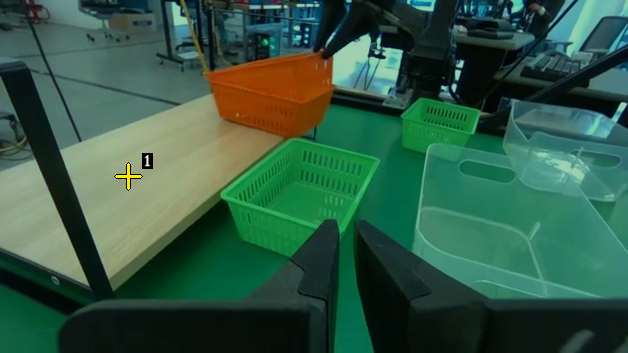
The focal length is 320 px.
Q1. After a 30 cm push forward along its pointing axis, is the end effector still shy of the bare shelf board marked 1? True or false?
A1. false

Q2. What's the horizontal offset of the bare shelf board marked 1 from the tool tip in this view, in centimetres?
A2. 18.6 cm to the left

